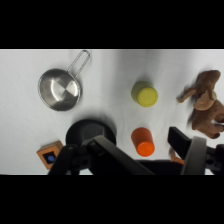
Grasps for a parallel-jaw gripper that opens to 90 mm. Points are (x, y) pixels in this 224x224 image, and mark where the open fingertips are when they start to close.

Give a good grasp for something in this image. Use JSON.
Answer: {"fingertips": [[131, 146], [155, 138]]}

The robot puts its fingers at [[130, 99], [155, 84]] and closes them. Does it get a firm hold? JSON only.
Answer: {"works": true}

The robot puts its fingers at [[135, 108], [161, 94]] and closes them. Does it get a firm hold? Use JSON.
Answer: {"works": true}

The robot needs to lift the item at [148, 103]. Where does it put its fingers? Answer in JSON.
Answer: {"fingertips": [[135, 105], [152, 82]]}

